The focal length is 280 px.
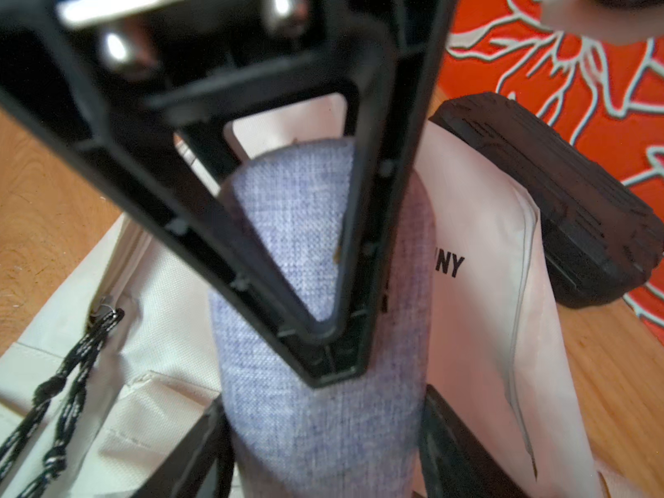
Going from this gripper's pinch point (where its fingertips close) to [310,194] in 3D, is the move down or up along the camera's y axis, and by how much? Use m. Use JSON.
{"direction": "up", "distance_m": 0.058}

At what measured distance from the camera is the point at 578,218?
10.19 inches

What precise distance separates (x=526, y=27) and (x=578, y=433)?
0.453m

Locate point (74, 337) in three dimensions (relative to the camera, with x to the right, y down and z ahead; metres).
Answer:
(-0.154, 0.049, 0.166)

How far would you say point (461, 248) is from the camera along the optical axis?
0.224 m

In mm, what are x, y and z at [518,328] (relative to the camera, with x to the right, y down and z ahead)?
(141, 56, 215)

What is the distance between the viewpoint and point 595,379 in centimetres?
25.7

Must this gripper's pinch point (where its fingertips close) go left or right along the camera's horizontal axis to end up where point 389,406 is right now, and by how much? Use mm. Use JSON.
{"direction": "right", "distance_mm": 18}

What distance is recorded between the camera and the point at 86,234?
218 millimetres

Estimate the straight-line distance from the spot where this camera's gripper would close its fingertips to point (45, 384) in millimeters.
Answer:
157

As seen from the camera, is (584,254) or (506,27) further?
(506,27)

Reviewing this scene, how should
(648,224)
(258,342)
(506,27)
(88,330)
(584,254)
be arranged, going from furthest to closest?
1. (506,27)
2. (648,224)
3. (584,254)
4. (88,330)
5. (258,342)

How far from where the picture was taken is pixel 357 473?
0.257ft

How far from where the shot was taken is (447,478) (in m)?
0.075

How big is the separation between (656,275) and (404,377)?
0.415 metres

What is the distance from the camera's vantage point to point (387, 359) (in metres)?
0.074

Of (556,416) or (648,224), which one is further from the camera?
(648,224)

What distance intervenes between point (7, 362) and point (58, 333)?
2.8cm

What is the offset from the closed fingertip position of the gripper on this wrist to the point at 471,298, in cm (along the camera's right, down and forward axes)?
(11.2, -1.1, 12.6)

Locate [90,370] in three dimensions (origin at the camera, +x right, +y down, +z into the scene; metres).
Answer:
(-0.135, 0.063, 0.155)

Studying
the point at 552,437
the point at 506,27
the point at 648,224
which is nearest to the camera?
the point at 552,437

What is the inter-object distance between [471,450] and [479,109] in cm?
35.3

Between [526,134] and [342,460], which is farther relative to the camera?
[526,134]

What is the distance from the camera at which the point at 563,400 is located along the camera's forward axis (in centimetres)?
20.4

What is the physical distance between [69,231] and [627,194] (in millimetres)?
531

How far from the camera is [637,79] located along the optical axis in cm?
29.8

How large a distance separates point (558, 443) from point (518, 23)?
475mm
